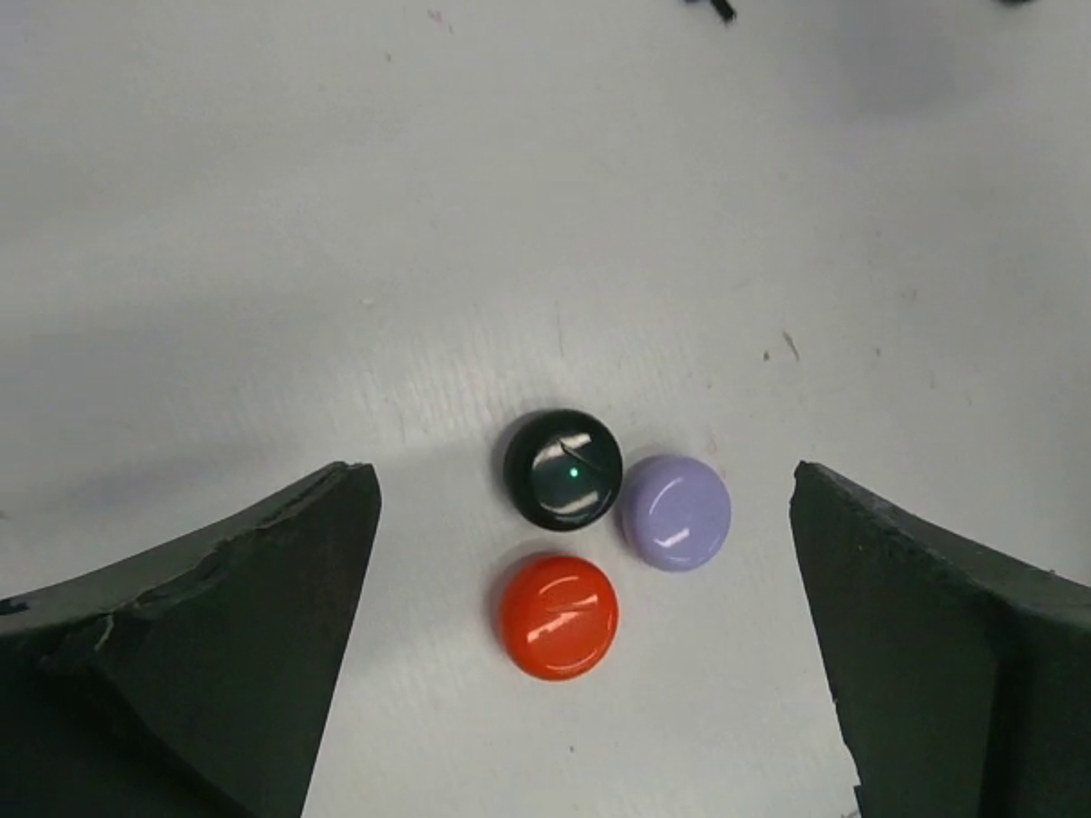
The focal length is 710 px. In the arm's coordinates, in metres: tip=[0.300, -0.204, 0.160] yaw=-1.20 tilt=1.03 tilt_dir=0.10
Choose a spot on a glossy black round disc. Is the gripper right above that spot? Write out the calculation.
Glossy black round disc: at (565, 460)
Spot straight below the gripper: (437, 468)
Gap right in the image: about 0.046 m
Gap up in the image: about 0.003 m
Image right, in the arm's axes = (cos(yaw), sin(yaw)) = (cos(-1.20), sin(-1.20)) = (0.362, -0.932)
Image up, in the arm's axes = (-sin(yaw), cos(yaw)) = (0.932, 0.362)
Move = gap right * image right + gap up * image up = 0.046 * (0.362, -0.932) + 0.003 * (0.932, 0.362) = (0.019, -0.042) m
Target = tip + move = (0.300, -0.204) + (0.019, -0.042) = (0.319, -0.246) m
Length of the move = sqrt(0.019^2 + (-0.042)^2) = 0.046 m
Lined up (within 0.02 m)? 0.046 >= 0.02, so no
